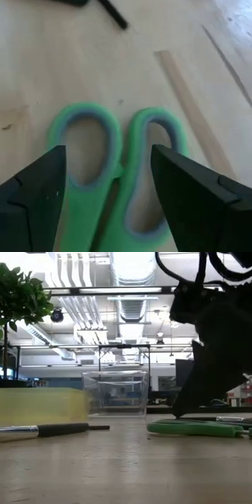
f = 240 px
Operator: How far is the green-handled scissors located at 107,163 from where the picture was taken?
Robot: It's 12.7 cm away.
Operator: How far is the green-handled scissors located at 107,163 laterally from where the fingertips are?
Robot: For the green-handled scissors located at 107,163: 0.2 cm to the left.
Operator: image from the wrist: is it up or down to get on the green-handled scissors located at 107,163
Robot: Looks like down.
